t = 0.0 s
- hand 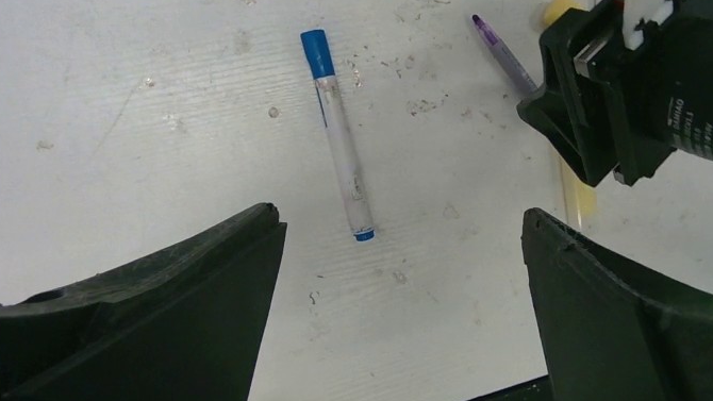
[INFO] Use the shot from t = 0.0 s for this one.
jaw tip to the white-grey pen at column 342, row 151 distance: 0.176 m.
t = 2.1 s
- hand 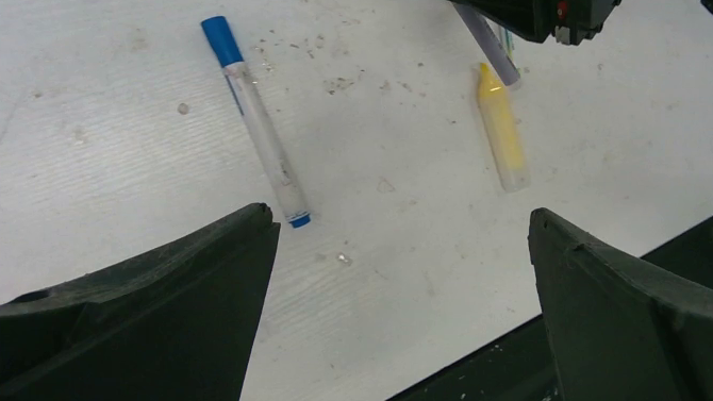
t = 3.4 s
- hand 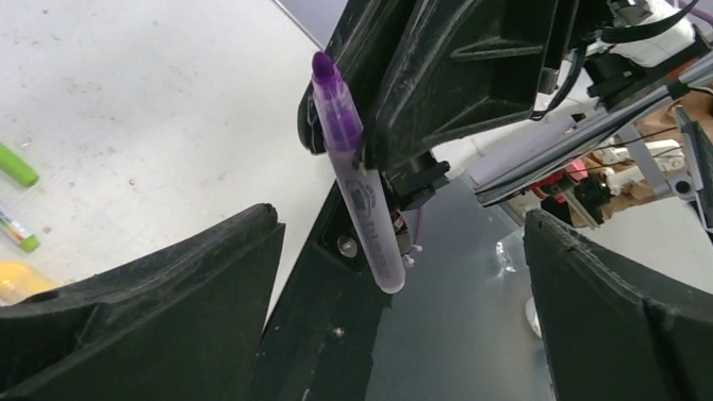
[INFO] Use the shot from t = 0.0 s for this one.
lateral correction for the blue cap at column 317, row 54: Left.
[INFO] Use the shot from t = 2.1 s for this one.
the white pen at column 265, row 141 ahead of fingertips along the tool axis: 0.120 m.
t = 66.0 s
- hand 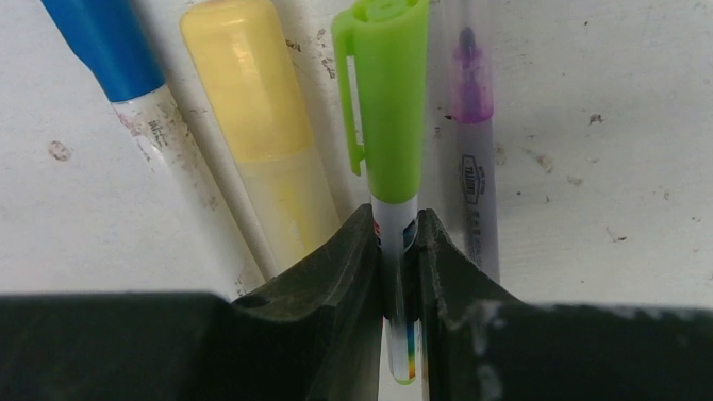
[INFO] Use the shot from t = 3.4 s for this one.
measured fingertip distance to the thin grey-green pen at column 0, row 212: 0.337 m.
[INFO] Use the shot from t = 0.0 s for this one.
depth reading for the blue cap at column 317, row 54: 0.301 m.
